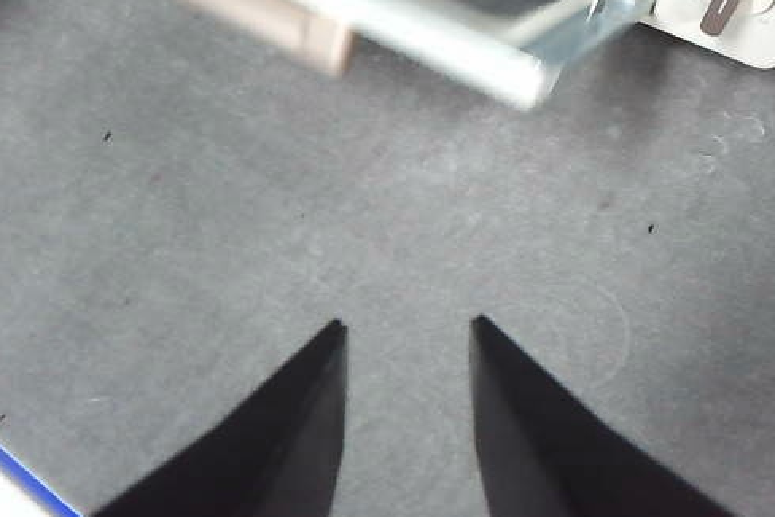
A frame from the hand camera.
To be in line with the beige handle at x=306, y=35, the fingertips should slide 39 millimetres to the left.
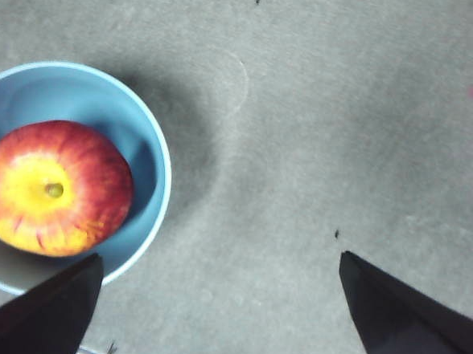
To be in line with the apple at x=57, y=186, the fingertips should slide 81 millimetres to the left.
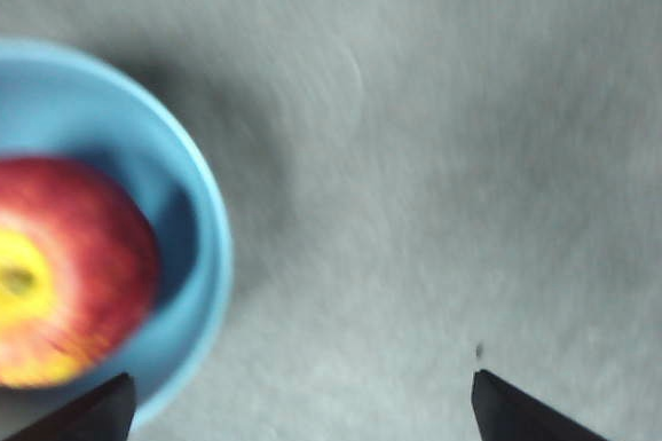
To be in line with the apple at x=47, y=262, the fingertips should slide 69 millimetres to the left.
